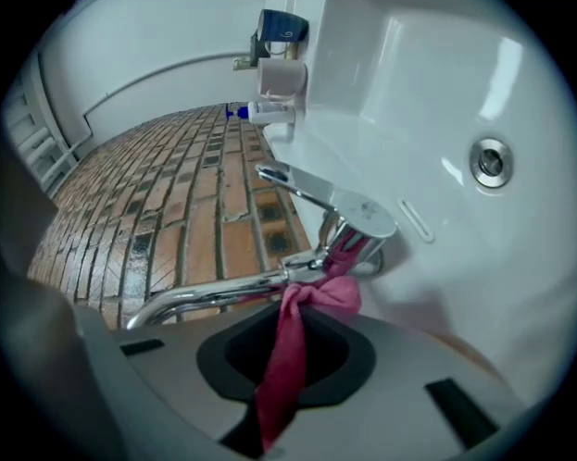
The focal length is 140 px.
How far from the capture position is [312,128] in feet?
0.846

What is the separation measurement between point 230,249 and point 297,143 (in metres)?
0.291

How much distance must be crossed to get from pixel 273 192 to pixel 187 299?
241 mm

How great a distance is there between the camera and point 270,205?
264 millimetres

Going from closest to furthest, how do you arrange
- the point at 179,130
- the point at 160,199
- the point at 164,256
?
1. the point at 164,256
2. the point at 160,199
3. the point at 179,130

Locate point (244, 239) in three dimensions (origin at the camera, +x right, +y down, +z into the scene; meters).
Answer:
(-0.070, 0.014, 0.218)

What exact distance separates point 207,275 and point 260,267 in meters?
0.077

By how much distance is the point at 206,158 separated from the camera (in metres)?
0.350

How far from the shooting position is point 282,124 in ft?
1.206

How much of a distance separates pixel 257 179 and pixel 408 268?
12.46 inches

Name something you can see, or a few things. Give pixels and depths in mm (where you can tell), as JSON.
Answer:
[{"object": "handle", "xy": [360, 216], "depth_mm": 85}, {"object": "drain", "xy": [492, 160]}, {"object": "cloth", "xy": [287, 365]}, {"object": "cup", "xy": [282, 78]}, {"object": "faucet", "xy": [217, 292], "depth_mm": 106}, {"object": "bottle", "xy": [258, 111], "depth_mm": 271}]

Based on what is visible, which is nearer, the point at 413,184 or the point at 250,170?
the point at 413,184

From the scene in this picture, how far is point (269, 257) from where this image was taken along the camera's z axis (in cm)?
20.5

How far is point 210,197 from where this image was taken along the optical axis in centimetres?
26.6

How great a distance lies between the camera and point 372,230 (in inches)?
3.11

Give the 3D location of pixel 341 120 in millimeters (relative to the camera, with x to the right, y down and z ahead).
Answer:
(95, -199, 205)

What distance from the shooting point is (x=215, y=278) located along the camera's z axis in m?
0.178

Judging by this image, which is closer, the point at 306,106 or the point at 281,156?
the point at 306,106
